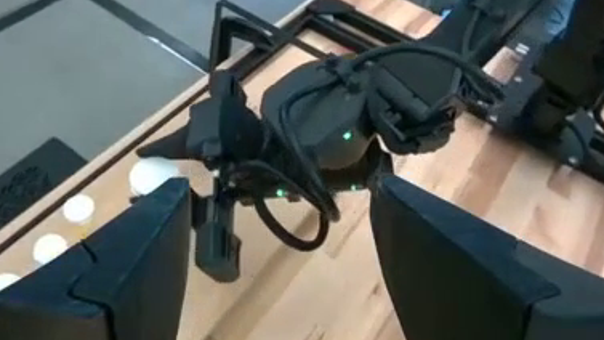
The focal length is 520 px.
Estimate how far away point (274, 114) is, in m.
0.363
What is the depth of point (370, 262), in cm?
56.6
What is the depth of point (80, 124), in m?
1.742
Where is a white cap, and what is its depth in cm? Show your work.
Pixel: (154, 167)
Edge pixels: (130, 183), (172, 162)
Span in the image = √((172 - 130)² + (183 - 162)²) = 47 px
Actual span ≈ 4.2 cm
Depth = focal length · actual span / span in the image = 520 · 4.2 / 47 = 46.5 cm
